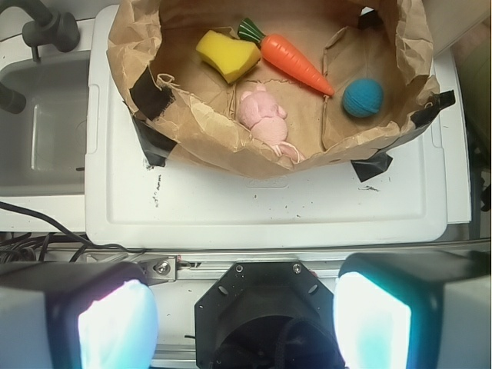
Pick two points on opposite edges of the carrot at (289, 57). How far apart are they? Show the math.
True size ≈ 11.9 cm
Endpoints: (240, 25), (330, 85)
Size in the image = √((330 - 240)² + (85 - 25)²) = 108 px
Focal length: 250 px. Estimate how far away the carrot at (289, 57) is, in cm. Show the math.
Depth = focal length × true size / size in the image = 250 × 11.9 / 108 = 27.5 cm
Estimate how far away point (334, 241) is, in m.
0.274
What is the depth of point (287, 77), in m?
0.289
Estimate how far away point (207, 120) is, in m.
0.158
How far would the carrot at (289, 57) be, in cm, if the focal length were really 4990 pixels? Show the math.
Depth = focal length × true size / size in the image = 4990 × 11.9 / 108 = 549.8 cm
